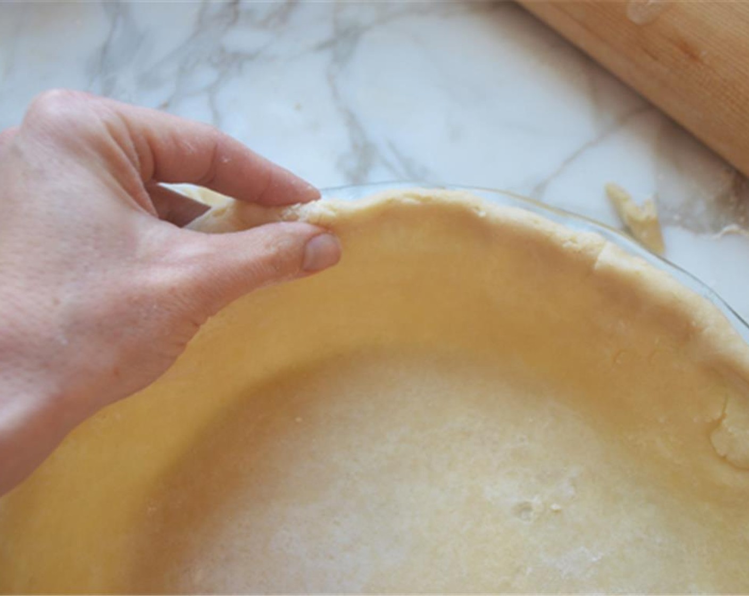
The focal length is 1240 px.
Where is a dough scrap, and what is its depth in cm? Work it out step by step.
Location: (637, 218)
Edges: (609, 183), (664, 250)
Apparent size = √((664 − 609)² + (250 − 183)²) = 87 px
Actual size ≈ 3.0 cm
Distance = focal length × actual size / apparent size = 1240 × 3.0 / 87 = 42.8 cm
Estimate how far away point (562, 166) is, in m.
0.443
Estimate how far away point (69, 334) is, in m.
0.317
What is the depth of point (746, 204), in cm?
43.2
